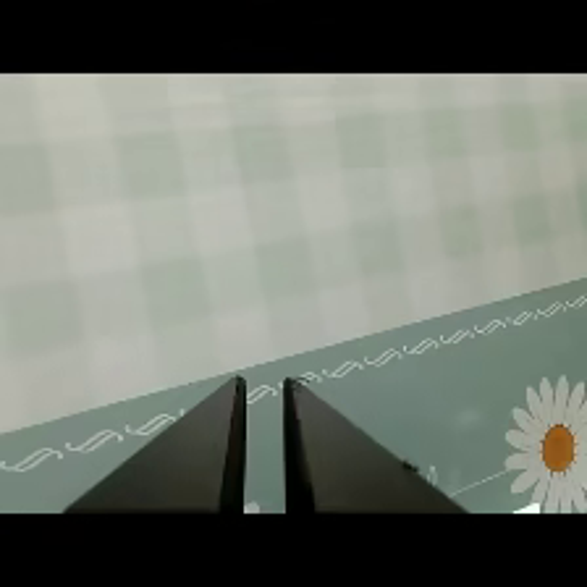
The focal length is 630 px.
Q: Does pixel (245, 292) lie beyond 20 centimetres of the camera? Return a boolean.
A: true
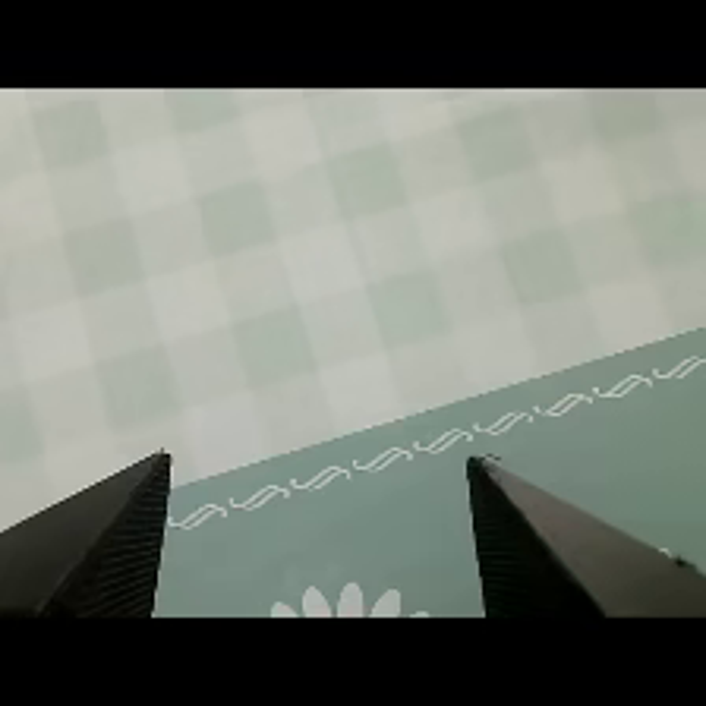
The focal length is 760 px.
Q: Does pixel (392, 247) lie beyond 25 centimetres of the camera? Return a boolean.
A: true
